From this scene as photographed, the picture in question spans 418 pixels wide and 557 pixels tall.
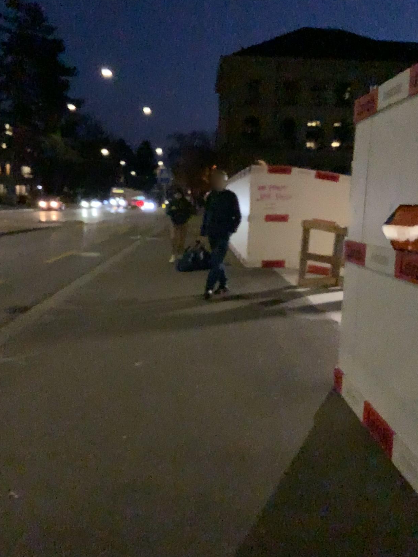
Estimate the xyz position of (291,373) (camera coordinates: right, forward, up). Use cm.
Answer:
(65, 437, -76)

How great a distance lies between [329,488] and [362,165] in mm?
1952

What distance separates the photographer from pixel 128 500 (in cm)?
250

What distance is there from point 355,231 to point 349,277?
0.32 meters

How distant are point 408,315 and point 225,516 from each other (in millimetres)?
1319

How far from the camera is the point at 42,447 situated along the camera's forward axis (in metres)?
3.03

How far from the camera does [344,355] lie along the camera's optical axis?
3.73 metres

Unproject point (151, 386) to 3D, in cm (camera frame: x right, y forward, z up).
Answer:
(-42, 402, -79)

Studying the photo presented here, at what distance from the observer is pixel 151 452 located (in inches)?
117

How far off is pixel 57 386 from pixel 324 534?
231 cm

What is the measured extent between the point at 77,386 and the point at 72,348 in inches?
41.4

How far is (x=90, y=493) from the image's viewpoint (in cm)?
256

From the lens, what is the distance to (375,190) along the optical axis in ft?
11.3

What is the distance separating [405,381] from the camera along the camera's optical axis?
282 centimetres

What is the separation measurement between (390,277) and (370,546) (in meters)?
1.35

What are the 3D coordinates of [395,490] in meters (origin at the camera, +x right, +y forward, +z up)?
(0.89, 2.64, -1.01)

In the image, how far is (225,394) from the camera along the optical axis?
3897 millimetres

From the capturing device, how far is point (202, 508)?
2456 millimetres
